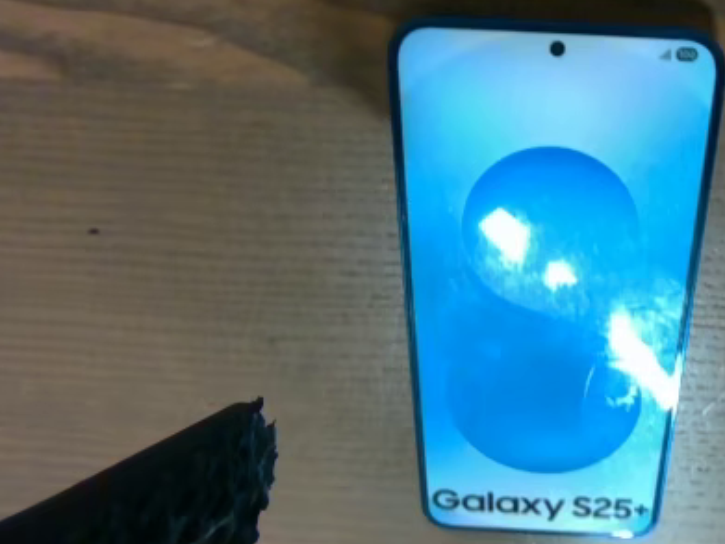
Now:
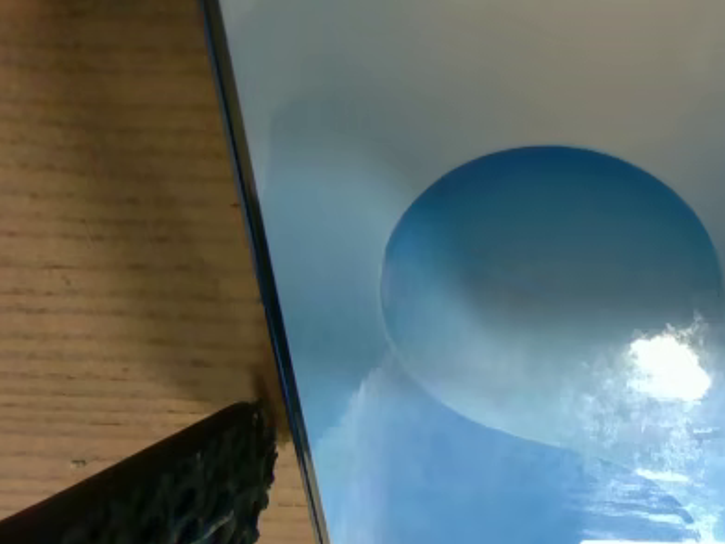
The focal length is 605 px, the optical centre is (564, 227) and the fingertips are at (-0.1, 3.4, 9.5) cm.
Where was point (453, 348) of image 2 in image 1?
[498, 252]
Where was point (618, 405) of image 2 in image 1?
[586, 289]
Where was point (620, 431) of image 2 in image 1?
[588, 306]
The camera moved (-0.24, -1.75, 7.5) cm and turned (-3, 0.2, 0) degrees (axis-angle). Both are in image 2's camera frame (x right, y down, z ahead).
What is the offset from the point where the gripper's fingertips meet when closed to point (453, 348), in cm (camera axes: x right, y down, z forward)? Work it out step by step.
Same point in image 1: (498, 252)
Lens distortion: small
Without the rotation = (498, 252) rotated by (3, -0.2, 0) degrees = (496, 220)
Disparity in y = 220 − 348 = -128 px
Pixels from centre = 220 − 227 = -7 px
Depth = (focal length × move down − pixels from centre × move ahead) / disparity = (605 × (-1.75) − (-7) × 7.5) / (-128) = (-1058.75 − (-52.5)) / (-128) = -1006.25 / (-128) = 7.9 cm
Right of the camera = (x − centre x) × depth / focal length = (453 − 564) × 7.9 / 605 = -1.4 cm
Down from the camera = (y − centre y) × depth / focal length = (348 − 227) × 7.9 / 605 = 1.6 cm
Offset = (right, down, depth) − fingertips = (-1.4, 1.6, 7.9) − (-0.1, 3.4, 9.5) = (-1.3, -1.8, -1.6) cm
Is that point where the fingertips would close? no
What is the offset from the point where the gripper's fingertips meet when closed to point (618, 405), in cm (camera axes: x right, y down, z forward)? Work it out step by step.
Same point in image 1: (586, 289)
Lens distortion: small
Without the rotation = (586, 289) rotated by (3, -0.2, 0) degrees = (584, 257)
Disparity in y = 257 − 405 = -148 px
Pixels from centre = 257 − 227 = 30 px
Depth = (focal length × move down − pixels from centre × move ahead) / disparity = (605 × (-1.75) − 30 × 7.5) / (-148) = (-1058.75 − 225) / (-148) = -1283.75 / (-148) = 8.7 cm
Right of the camera = (x − centre x) × depth / focal length = (618 − 564) × 8.7 / 605 = 0.8 cm
Down from the camera = (y − centre y) × depth / focal length = (405 − 227) × 8.7 / 605 = 2.6 cm
Offset = (right, down, depth) − fingertips = (0.8, 2.6, 8.7) − (-0.1, 3.4, 9.5) = (0.9, -0.8, -0.8) cm
Is that point where the fingertips would close? maybe
